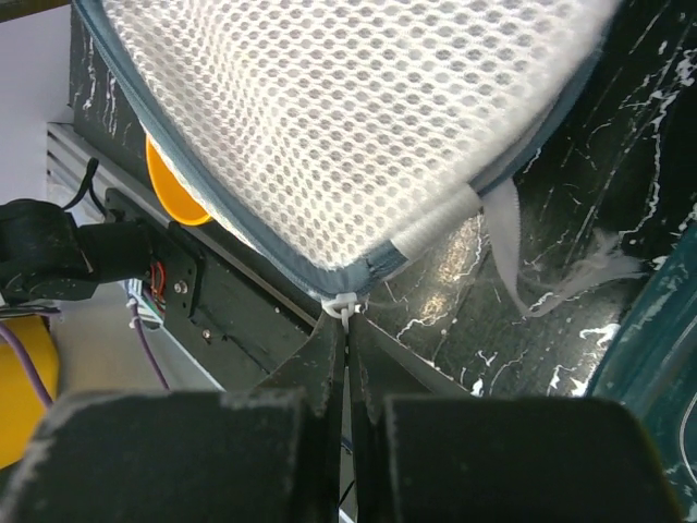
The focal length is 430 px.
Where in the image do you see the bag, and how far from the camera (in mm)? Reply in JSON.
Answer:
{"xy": [349, 121], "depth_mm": 122}

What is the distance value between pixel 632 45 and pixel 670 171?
6.0 centimetres

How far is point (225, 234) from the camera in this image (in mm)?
409

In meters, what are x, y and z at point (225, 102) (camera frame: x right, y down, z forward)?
(-0.041, -0.053, 0.137)

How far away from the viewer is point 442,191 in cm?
11.3

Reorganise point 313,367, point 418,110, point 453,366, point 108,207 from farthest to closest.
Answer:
1. point 108,207
2. point 453,366
3. point 418,110
4. point 313,367

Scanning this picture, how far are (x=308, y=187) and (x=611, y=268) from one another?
165 mm

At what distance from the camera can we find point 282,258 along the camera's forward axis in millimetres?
128

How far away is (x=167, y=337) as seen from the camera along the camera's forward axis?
0.488 metres

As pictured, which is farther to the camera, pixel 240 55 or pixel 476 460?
pixel 240 55

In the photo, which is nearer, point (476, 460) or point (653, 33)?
point (476, 460)

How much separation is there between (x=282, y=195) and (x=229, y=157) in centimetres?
2.3

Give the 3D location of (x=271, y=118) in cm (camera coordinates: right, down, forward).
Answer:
(-2.5, -4.6, 13.1)

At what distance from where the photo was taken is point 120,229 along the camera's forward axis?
1.442 ft

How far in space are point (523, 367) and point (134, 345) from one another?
0.486 m

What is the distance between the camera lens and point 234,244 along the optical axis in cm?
40.3

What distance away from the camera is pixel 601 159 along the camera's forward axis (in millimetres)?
205

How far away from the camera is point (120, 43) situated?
0.140 meters
